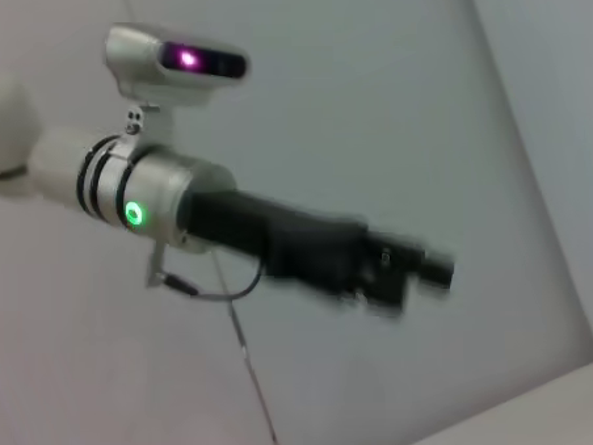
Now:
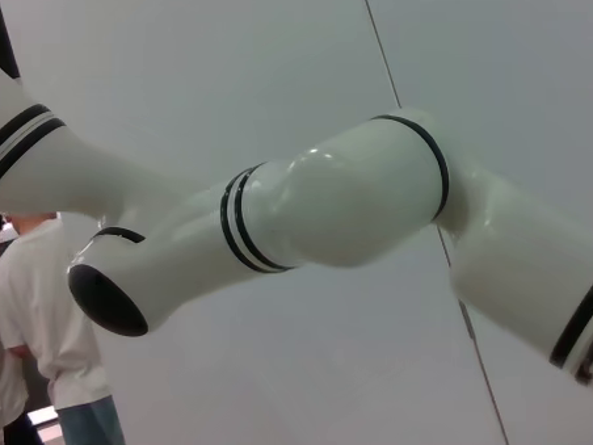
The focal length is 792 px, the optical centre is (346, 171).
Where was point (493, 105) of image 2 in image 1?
[260, 111]
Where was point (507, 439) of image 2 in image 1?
[279, 443]
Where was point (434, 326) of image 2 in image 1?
[205, 337]
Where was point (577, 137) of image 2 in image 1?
[342, 141]
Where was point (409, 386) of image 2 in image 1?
[180, 401]
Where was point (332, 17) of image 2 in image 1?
[87, 19]
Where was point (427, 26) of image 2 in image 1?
[189, 31]
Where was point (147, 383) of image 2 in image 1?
out of view
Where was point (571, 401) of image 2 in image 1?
[340, 398]
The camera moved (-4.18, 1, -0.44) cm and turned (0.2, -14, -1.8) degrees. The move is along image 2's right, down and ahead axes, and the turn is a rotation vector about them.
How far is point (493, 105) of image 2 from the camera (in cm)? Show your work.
Same point in image 1: (260, 111)
Lens distortion: small
Without the rotation = (260, 111) rotated by (-0.2, 14, 1.8) degrees = (456, 114)
Parallax in x = 456 - 493 = -37 px
Pixels from centre = 456 - 346 = 110 px
Depth = (focal length · move right - pixels from centre · move ahead) / parallax = (792 · (-4.18) - 110 · (-0.44)) / (-37) = (-3310.56 - (-48.4)) / (-37) = -3262.16 / (-37) = 88.2 cm
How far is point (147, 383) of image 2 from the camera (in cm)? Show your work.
Same point in image 1: out of view, so can't triangulate
Estimated depth ≈ 85.7 cm
